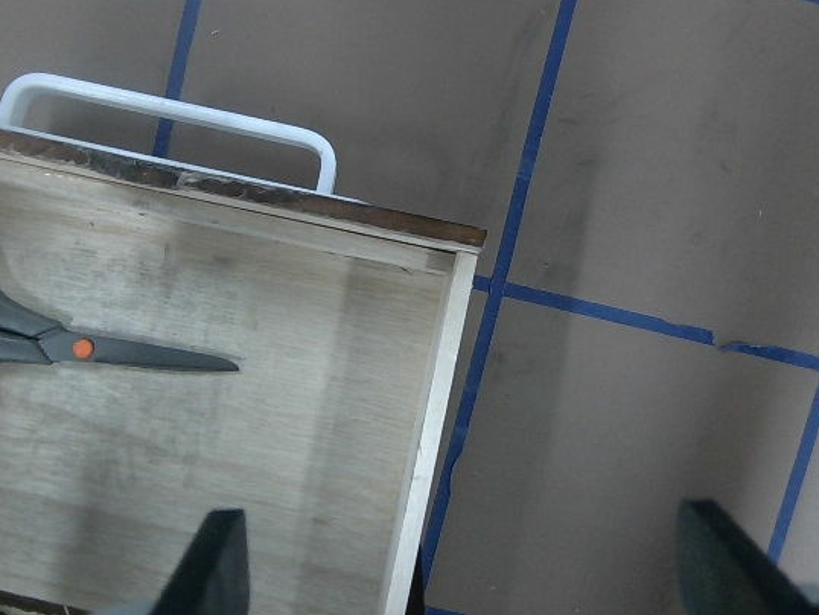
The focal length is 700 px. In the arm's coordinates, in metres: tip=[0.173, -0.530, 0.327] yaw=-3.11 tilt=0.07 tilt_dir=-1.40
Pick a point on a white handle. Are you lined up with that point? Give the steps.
White handle: at (28, 86)
Where the gripper would land: (435, 372)
Gap right in the picture ≈ -0.202 m
Gap up in the picture ≈ 0.143 m
Picture right, in the arm's axes = (cos(yaw), sin(yaw)) = (cos(-3.11), sin(-3.11)) = (-1.000, -0.032)
Picture up, in the arm's axes = (-sin(yaw), cos(yaw)) = (0.032, -1.000)
Move = gap right × picture right + gap up × picture up = -0.202 × (-1.000, -0.032) + 0.143 × (0.032, -1.000) = (0.207, -0.137) m
Target = tip + move = (0.173, -0.530) + (0.207, -0.137) = (0.380, -0.667) m
Distance to move = √(0.207² + (-0.137)²) = 0.248 m
Lined up (within 0.02 m)? 0.248 ≥ 0.02, so no
